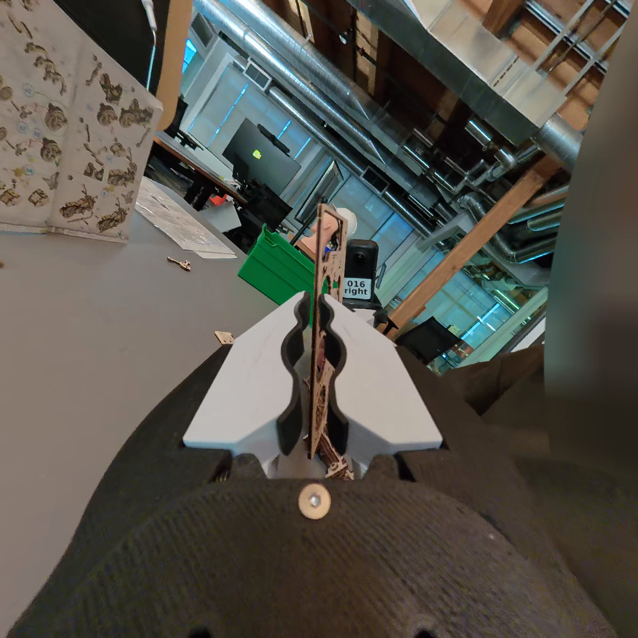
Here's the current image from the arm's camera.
Let me know the depth of the spot at pixel 114,112. Answer in a sentence.
Its depth is about 26 centimeters.
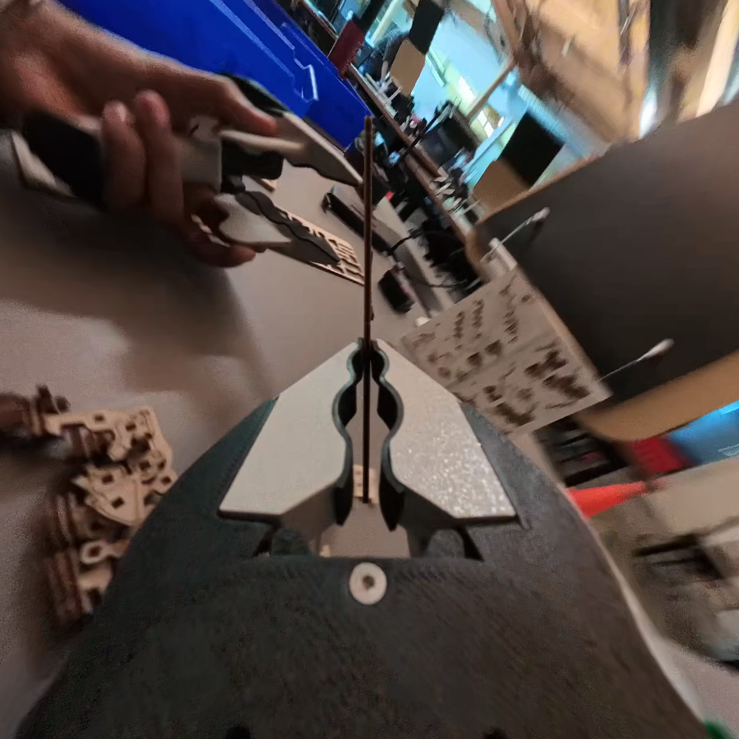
Let me know the depth of the spot at pixel 185,520. Answer in a sentence.
Its depth is about 6 centimeters.
